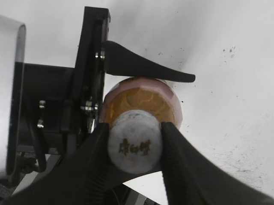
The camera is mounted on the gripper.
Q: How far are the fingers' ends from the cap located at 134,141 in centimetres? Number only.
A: 2.3
